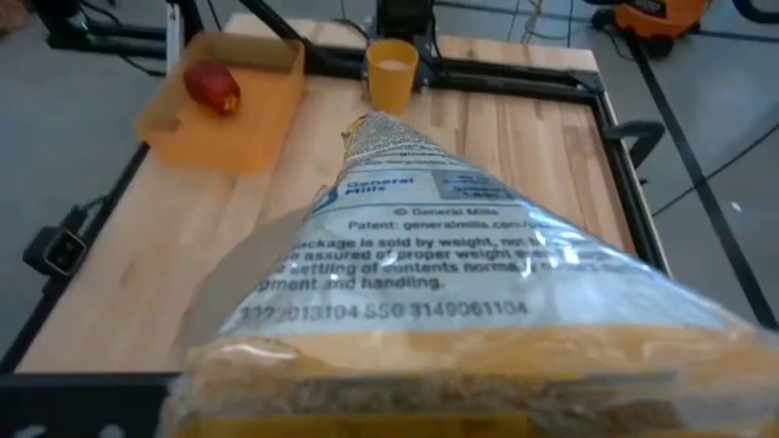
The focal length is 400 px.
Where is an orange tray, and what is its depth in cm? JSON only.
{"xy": [244, 128], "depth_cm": 63.6}
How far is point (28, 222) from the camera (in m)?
1.481
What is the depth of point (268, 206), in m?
0.555
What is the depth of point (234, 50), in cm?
69.5
